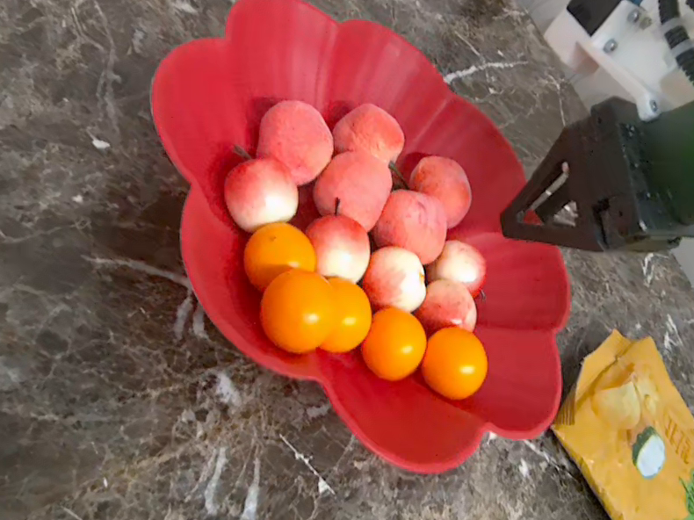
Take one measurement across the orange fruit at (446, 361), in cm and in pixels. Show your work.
True size ≈ 3.2 cm
Edge pixels: (423, 354), (485, 373)
Size in the image = sqrt((485 - 423)^2 + (373 - 354)^2) = 65 px
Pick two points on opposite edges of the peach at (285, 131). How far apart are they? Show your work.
True size ≈ 4.0 cm
Edge pixels: (264, 115), (326, 162)
Size in the image = sqrt((326 - 264)^2 + (162 - 115)^2) = 78 px
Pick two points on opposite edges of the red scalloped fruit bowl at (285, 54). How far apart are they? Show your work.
True size ≈ 24.1 cm
Edge pixels: (176, 49), (552, 419)
Size in the image = sqrt((552 - 176)^2 + (419 - 49)^2) = 528 px
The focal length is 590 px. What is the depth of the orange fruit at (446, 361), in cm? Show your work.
Depth = focal length * true size / size in the image = 590 * 3.2 / 65 = 29.0 cm
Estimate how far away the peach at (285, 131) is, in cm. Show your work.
Depth = focal length * true size / size in the image = 590 * 4.0 / 78 = 30.3 cm
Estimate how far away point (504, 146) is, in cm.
40.2
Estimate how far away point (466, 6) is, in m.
0.599
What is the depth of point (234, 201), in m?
0.280
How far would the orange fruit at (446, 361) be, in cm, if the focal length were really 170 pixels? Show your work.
Depth = focal length * true size / size in the image = 170 * 3.2 / 65 = 8.4 cm
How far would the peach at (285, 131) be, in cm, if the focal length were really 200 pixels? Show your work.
Depth = focal length * true size / size in the image = 200 * 4.0 / 78 = 10.3 cm
